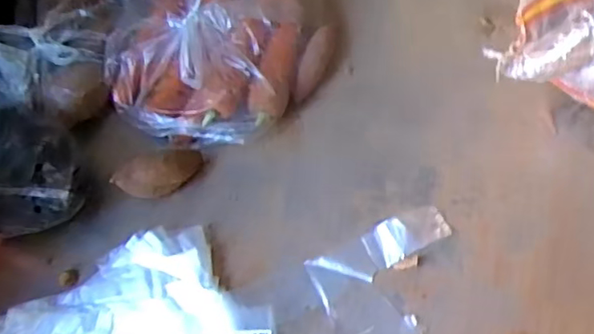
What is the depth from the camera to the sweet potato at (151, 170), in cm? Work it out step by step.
Edge pixels: (110, 182), (203, 158)
Physical size across the line of sight ≈ 10.2 cm
Size in pixels = sqrt((203 - 110)^2 + (182 - 158)^2) = 96 px
Focal length ≈ 590 px
Distance from the camera = focal length * physical size / size in pixels = 590 * 10.2 / 96 = 62.7 cm
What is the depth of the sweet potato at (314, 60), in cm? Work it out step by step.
Edge pixels: (328, 25), (299, 103)
Physical size across the line of sight ≈ 9.5 cm
Size in pixels = sqrt((328 - 299)^2 + (103 - 25)^2) = 83 px
Distance from the camera = focal length * physical size / size in pixels = 590 * 9.5 / 83 = 67.5 cm
